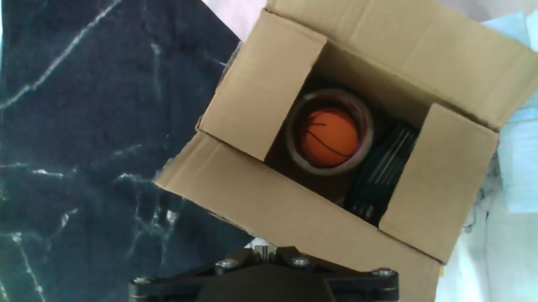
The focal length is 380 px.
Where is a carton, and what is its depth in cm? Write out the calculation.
Position in the image: (440, 75)
Edges: (233, 63), (479, 184)
Size in pixels = √((479 - 233)² + (184 - 63)²) = 274 px
Actual size ≈ 20.3 cm
Depth = focal length · actual size / size in pixels = 380 · 20.3 / 274 = 28.2 cm
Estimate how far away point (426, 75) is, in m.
0.28
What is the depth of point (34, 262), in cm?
41.8
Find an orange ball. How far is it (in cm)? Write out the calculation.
Position in the image: (329, 135)
Edges: (301, 142), (357, 132)
Size in pixels = √((357 - 301)² + (142 - 132)²) = 57 px
Actual size ≈ 5.6 cm
Depth = focal length · actual size / size in pixels = 380 · 5.6 / 57 = 37.3 cm
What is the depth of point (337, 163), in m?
0.38
